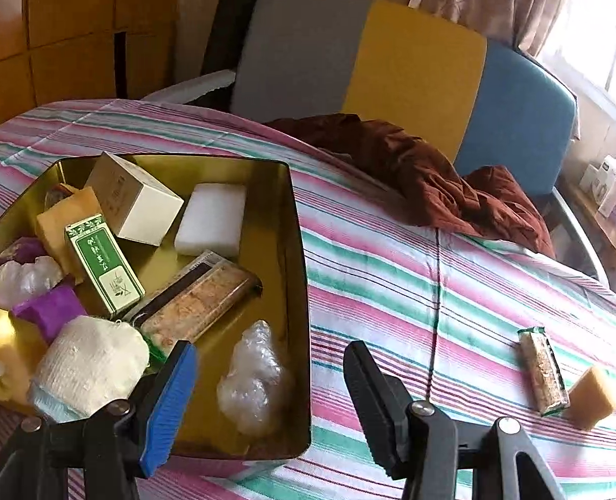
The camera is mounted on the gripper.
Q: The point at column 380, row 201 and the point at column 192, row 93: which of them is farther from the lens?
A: The point at column 192, row 93
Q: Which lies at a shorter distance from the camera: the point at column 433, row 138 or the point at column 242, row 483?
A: The point at column 242, row 483
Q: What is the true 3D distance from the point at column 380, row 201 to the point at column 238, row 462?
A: Approximately 35.4 centimetres
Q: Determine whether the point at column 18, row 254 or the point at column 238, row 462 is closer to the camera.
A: The point at column 238, row 462
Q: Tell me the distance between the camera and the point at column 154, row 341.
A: Approximately 17.5 centimetres
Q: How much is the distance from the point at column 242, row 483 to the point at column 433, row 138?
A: Approximately 93.9 centimetres
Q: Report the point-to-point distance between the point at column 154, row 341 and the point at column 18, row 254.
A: Approximately 15.7 centimetres
